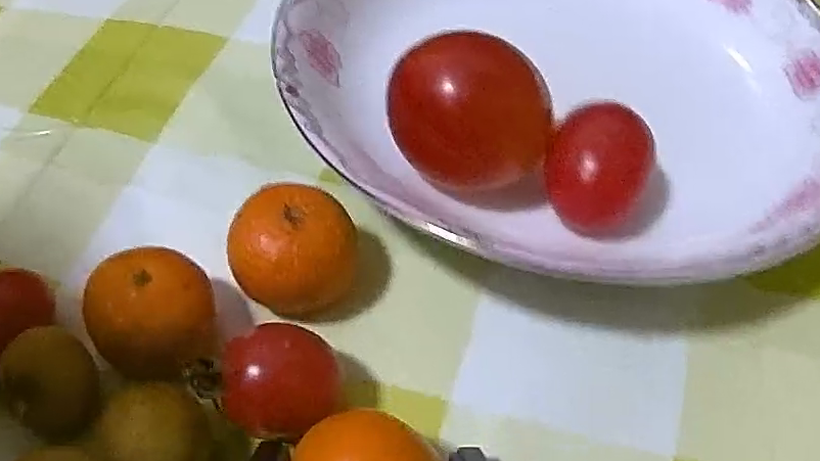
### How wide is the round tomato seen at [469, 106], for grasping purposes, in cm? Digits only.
4.2

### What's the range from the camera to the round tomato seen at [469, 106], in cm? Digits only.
18.3

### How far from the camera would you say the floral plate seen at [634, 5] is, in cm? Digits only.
25.5

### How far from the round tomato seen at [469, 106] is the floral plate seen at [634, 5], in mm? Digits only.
119

